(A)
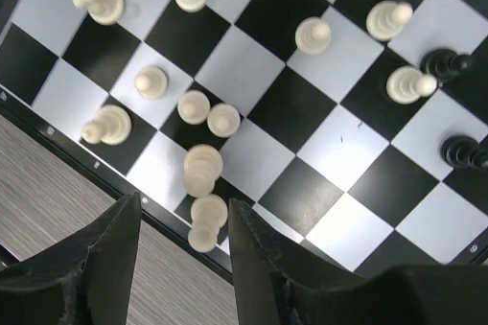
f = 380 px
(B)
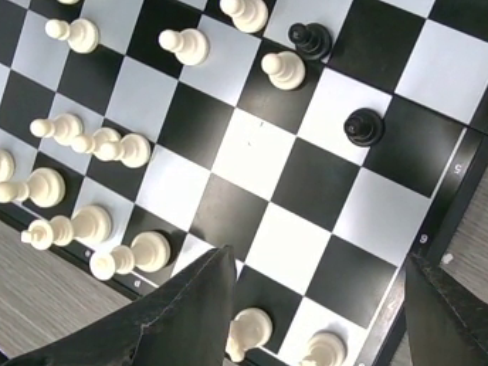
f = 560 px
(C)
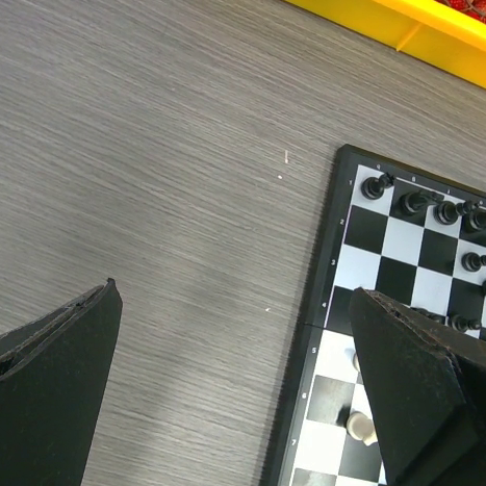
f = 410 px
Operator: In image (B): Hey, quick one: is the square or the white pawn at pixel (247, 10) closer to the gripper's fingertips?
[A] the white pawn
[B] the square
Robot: B
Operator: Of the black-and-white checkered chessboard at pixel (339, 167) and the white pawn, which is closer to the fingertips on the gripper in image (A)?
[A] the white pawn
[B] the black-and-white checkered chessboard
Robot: B
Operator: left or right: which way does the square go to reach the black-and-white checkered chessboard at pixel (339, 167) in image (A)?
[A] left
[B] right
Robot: B
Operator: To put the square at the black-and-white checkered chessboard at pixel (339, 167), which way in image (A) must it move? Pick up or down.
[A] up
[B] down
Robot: B
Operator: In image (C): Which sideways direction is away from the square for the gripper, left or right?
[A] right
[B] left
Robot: B
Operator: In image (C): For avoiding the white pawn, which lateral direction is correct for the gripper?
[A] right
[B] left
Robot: B
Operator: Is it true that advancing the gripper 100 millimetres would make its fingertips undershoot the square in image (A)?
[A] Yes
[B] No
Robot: B
